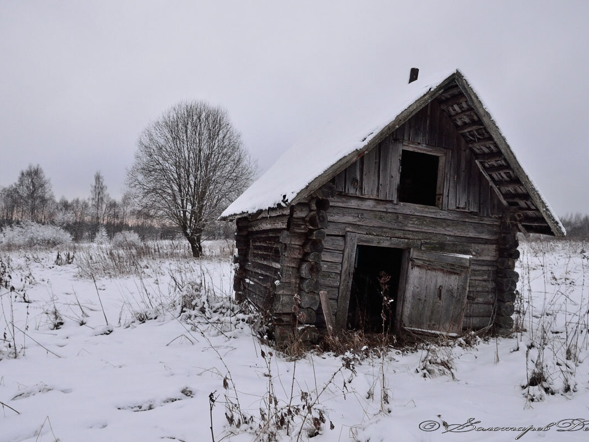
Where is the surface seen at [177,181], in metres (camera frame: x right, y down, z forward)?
(-6.77, -2.29, 20.47)

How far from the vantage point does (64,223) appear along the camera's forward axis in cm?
4932

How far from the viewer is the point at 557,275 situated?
12598 mm

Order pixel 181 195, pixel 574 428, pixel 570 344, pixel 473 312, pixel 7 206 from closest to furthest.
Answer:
pixel 574 428, pixel 570 344, pixel 473 312, pixel 181 195, pixel 7 206

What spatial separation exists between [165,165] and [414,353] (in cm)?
1815

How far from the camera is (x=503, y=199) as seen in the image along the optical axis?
7.02 metres

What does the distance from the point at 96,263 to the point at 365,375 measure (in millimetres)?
12685

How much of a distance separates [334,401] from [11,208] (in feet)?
205

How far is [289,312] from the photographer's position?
19.0 ft

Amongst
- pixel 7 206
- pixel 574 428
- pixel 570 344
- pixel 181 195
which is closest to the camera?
pixel 574 428

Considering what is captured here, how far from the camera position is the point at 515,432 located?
3226mm

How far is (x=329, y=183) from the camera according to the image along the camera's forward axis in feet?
18.5

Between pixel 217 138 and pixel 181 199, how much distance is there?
4.19 m

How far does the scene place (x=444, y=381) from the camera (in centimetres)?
460

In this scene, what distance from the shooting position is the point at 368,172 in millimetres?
6134

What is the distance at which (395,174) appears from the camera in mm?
6320

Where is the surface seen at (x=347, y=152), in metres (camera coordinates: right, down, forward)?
(0.79, -1.02, 5.20)

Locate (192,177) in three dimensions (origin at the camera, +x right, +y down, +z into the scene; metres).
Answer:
(-5.98, -2.58, 20.72)

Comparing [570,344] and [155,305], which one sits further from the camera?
[155,305]

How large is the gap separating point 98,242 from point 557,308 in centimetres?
4038

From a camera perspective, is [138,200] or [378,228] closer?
[378,228]

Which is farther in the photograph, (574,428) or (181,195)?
(181,195)

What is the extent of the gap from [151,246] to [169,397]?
60.4 ft
